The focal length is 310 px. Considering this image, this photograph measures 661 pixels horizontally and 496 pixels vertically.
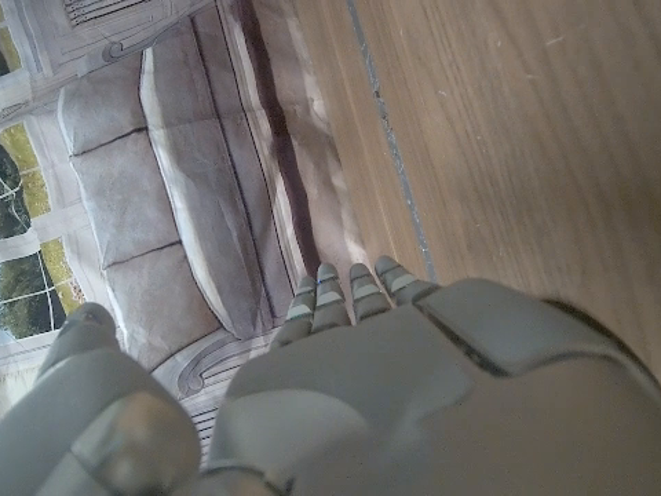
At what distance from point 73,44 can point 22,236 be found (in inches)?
14.45

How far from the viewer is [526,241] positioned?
16.7 cm

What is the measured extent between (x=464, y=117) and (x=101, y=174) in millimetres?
561

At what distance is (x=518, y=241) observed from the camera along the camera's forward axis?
17.4cm

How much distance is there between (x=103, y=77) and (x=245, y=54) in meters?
0.252

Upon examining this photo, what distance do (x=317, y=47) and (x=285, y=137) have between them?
136 mm

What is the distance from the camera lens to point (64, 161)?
0.481 meters

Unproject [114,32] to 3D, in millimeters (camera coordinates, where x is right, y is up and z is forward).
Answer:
(-434, 398, 577)

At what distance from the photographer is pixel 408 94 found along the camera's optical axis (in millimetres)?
247

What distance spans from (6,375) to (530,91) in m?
0.857

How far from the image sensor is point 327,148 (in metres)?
0.571

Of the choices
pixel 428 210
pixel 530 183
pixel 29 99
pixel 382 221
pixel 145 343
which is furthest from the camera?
pixel 29 99

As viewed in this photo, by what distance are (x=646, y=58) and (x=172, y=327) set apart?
0.565m

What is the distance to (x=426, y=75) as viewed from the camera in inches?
8.56

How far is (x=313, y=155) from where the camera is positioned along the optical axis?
1.841ft

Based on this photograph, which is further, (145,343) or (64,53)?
(64,53)

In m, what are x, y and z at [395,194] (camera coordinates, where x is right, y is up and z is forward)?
(0.066, 0.051, 0.334)

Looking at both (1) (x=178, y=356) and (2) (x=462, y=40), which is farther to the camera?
(1) (x=178, y=356)

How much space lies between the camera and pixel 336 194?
567 millimetres

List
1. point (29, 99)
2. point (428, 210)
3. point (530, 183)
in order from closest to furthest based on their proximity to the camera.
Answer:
point (530, 183), point (428, 210), point (29, 99)

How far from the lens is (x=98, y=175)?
488 mm

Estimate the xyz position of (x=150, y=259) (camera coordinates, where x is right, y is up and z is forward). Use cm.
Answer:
(-30.7, -1.8, 48.7)

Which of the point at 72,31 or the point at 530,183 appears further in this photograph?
the point at 72,31
